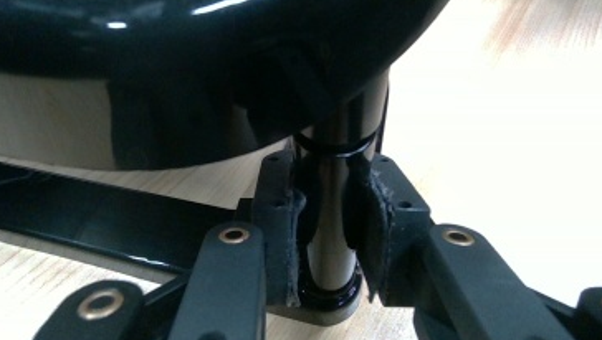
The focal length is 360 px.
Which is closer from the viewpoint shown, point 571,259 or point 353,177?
point 353,177

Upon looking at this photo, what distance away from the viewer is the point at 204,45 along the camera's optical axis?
0.044 m

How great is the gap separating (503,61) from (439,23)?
0.051 meters

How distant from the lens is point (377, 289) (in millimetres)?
82

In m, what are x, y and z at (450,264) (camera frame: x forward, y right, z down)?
(0.064, 0.026, 0.017)

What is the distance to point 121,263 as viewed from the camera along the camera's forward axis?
0.100 metres

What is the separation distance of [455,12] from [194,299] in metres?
0.257

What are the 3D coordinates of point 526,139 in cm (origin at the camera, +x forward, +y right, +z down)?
(16.5, 10.3, -1.4)

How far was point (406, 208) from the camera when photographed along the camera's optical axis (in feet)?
0.245

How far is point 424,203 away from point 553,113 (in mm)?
143

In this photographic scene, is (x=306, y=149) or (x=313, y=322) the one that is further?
(x=313, y=322)

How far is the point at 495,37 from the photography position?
0.221 m

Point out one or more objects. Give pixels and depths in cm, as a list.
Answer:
- upright tray post (334,210): 8.3 cm

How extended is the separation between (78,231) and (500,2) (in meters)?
0.286

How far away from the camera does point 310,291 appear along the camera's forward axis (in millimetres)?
97

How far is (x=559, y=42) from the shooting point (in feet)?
0.711

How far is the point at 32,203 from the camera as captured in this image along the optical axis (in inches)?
4.69

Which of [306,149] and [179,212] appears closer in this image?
[306,149]
